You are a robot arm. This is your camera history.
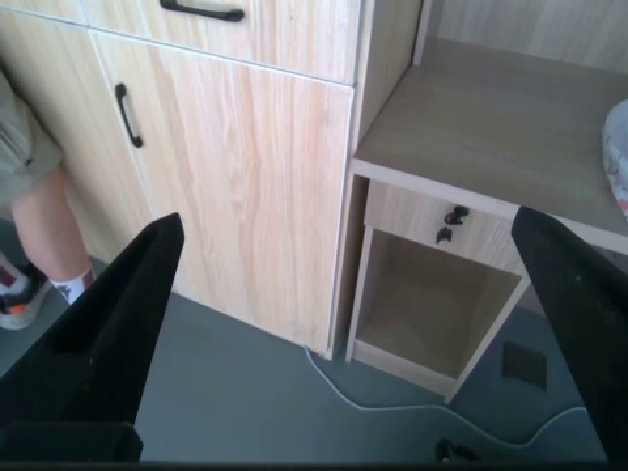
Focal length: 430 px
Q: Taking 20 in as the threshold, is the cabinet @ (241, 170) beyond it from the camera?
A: Yes
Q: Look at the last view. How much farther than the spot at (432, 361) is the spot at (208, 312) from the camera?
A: 6.6 in behind.
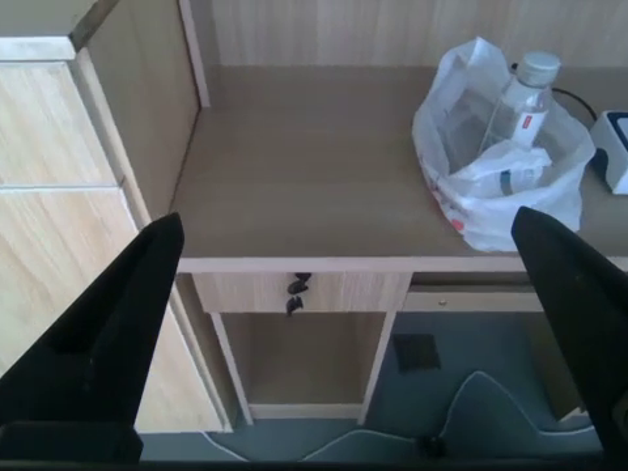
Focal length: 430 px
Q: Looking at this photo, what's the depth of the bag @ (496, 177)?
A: Roughly 17.7 in.
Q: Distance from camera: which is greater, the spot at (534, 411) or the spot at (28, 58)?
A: Looks like the spot at (534, 411).
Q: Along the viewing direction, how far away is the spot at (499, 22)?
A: Estimated at 27.4 in.
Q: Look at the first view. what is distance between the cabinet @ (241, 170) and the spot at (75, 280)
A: Best guess: 20.0 in.
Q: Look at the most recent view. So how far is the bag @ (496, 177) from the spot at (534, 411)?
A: Around 30.1 in, point to point.
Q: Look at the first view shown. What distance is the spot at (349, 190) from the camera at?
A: Estimated at 25.5 in.
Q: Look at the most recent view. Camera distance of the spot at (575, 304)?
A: The camera is 3.9 in from the spot at (575, 304).
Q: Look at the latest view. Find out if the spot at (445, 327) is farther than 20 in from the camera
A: Yes
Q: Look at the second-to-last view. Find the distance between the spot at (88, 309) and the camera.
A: About 3.5 in from the camera.
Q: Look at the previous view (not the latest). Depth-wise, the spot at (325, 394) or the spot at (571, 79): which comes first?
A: Pretty sure it's the spot at (571, 79).
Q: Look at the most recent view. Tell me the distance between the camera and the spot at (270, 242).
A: Somewhere near 19.5 in.
